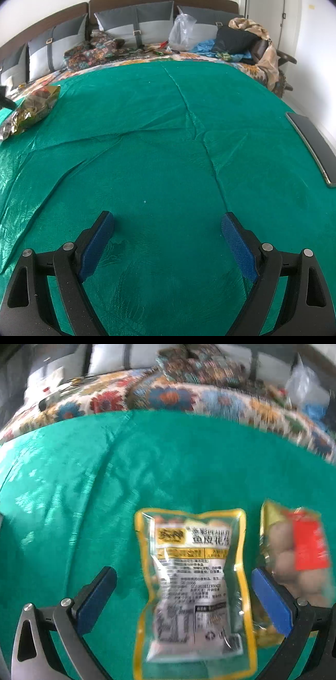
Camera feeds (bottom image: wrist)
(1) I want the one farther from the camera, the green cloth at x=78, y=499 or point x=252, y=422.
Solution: point x=252, y=422
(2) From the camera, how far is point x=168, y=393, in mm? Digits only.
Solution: 424
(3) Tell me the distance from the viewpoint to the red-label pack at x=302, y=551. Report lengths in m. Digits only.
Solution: 0.091
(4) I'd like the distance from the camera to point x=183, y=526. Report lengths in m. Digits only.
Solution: 0.133
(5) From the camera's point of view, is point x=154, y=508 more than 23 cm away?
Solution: no
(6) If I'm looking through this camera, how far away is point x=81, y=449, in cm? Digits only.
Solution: 19.9
